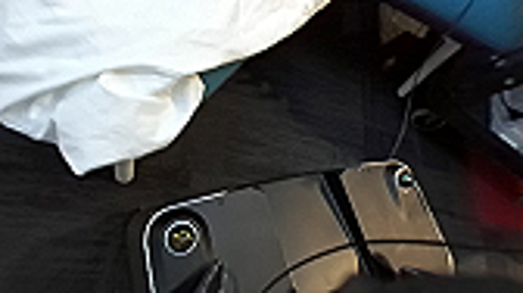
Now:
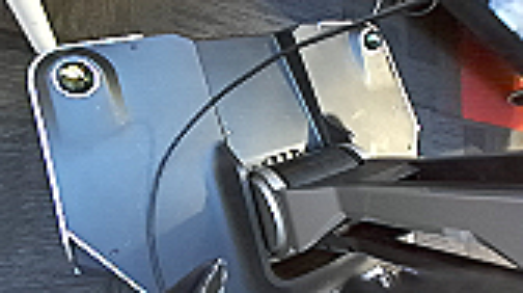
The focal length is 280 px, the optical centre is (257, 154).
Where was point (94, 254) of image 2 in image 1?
out of view
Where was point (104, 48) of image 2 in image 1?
[200, 206]
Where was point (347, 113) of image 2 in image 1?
[391, 250]
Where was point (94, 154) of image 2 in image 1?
out of view
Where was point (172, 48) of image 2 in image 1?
[250, 201]
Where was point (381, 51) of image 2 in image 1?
[412, 188]
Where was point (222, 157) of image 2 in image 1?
out of view
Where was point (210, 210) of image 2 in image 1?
out of view
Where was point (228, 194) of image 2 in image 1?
out of view
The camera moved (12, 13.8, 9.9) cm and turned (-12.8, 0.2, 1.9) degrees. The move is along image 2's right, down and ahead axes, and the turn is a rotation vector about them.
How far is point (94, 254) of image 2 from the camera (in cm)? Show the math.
In image 1: out of view, so can't triangulate
Depth ≈ 34.2 cm
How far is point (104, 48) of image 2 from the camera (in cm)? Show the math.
In image 1: (200, 206)
Lens distortion: small
Corrected for the turn = (200, 206) rotated by (12.8, -0.2, -1.9) degrees = (201, 145)
Disparity in x = 201 − 104 = 97 px
Pixels from centre = 201 − 257 = -56 px
Depth = (focal length × move right − pixels from centre × move ahead) / disparity = (280 × 12 − (-56) × 9.9) / 97 = (3360 − (-554.4)) / 97 = 3914.4 / 97 = 40.4 cm
